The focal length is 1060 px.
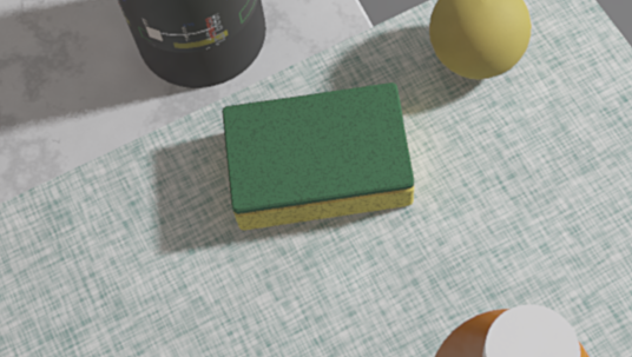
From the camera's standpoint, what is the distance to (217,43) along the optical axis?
1.884ft

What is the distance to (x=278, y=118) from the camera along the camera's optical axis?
1.857ft

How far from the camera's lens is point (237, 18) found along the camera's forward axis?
0.568m

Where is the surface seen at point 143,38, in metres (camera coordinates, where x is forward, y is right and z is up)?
(0.577, -0.093, 0.076)

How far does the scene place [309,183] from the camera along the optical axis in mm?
550

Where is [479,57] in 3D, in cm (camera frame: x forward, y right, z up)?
(56.1, 8.7, 6.5)

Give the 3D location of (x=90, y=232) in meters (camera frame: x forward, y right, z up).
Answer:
(0.579, -0.121, -0.029)

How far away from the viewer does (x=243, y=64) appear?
608mm

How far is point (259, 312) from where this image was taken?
55.4 centimetres

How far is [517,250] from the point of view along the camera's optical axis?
0.559 meters

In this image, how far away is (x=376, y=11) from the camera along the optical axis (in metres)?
1.463

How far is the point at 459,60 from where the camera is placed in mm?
568
